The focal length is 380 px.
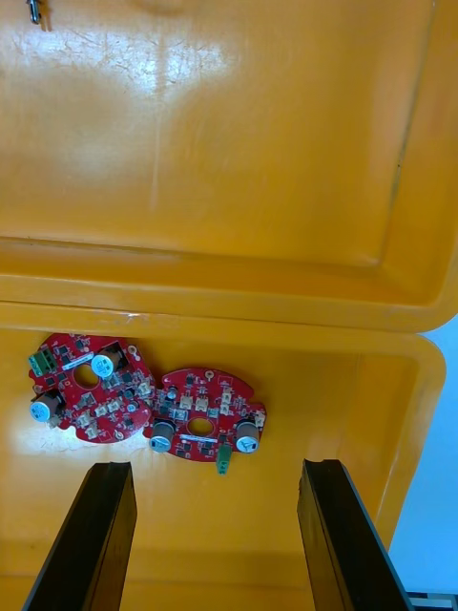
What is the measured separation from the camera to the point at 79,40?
0.691 ft

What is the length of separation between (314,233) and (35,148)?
0.18m

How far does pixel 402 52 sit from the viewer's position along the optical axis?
0.22 m

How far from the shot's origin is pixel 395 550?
1.095 ft

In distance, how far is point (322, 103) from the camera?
223mm

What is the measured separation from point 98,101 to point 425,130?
19.3cm

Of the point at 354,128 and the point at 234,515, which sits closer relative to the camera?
the point at 354,128

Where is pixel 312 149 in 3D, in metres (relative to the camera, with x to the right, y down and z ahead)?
(0.057, -0.091, 0.231)

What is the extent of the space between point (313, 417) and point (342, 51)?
0.25 meters

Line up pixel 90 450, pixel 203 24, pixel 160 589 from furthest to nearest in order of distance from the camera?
pixel 160 589, pixel 90 450, pixel 203 24

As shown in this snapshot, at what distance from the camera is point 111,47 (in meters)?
0.21

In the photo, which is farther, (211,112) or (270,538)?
(270,538)

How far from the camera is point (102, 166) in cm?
23.1

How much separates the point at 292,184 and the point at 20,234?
17.9 cm

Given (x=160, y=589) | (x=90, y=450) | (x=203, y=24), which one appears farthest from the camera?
(x=160, y=589)

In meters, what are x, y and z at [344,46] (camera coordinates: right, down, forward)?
(0.072, -0.145, 0.214)

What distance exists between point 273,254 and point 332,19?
0.454ft

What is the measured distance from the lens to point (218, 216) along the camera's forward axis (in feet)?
0.79

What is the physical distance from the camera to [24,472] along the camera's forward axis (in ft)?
0.98

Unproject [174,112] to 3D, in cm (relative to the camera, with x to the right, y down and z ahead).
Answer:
(-2.7, -11.0, 22.3)

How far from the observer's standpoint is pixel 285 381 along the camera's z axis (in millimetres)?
278

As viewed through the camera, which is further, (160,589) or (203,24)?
(160,589)

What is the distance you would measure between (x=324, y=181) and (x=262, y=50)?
8.4 cm
